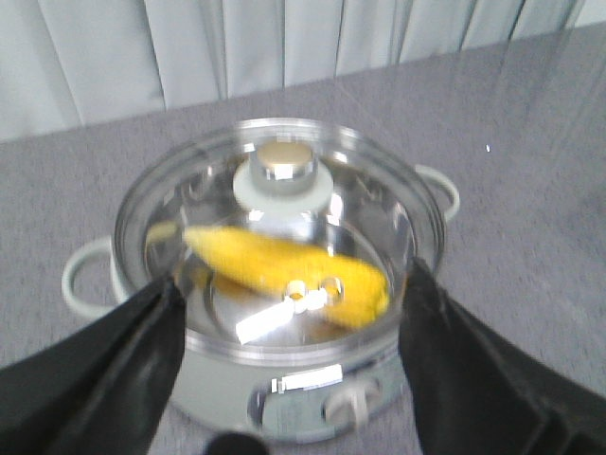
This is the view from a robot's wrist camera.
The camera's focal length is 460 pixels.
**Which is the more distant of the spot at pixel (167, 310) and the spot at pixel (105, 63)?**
spot at pixel (105, 63)

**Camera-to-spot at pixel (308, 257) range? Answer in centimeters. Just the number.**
36.8

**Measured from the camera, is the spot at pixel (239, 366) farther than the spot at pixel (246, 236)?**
No.

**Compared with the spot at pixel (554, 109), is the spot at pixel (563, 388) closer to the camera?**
Yes.

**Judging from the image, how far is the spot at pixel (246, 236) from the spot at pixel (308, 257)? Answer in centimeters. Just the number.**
5.8

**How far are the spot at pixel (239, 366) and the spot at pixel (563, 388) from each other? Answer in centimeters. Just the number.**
21.1

